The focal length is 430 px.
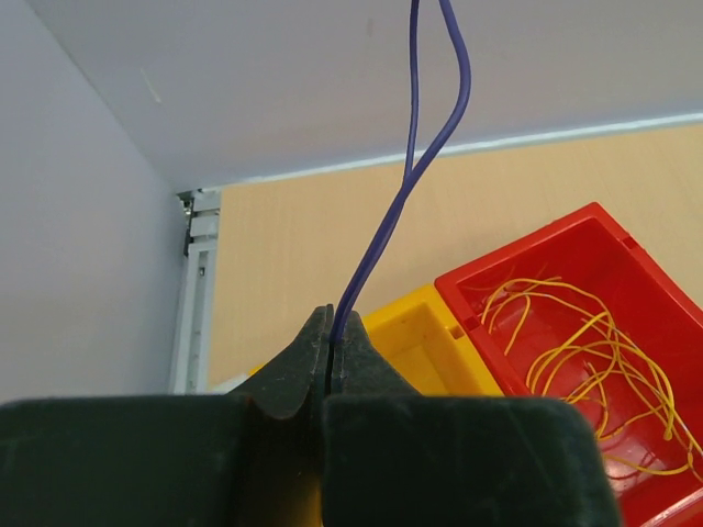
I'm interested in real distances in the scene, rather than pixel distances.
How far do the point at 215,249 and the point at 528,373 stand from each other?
0.919 feet

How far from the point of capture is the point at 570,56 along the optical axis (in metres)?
0.334

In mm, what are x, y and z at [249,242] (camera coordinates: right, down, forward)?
(-93, -25, 384)

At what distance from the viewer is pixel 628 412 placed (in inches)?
10.98

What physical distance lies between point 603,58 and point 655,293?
205mm

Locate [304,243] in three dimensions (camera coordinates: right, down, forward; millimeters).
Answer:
(-44, -23, 377)

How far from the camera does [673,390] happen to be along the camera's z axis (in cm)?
26.6

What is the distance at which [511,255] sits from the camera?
0.262 meters

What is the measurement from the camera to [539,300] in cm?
31.4

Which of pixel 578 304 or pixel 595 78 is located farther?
pixel 595 78

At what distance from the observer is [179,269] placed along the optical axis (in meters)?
0.406

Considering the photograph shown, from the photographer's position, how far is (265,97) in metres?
0.346

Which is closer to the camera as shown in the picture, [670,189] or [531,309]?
[531,309]

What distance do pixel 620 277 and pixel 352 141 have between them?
24.6cm

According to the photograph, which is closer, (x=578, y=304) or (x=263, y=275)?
(x=578, y=304)

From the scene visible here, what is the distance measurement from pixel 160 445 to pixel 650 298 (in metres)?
0.290

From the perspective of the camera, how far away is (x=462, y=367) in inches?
9.43
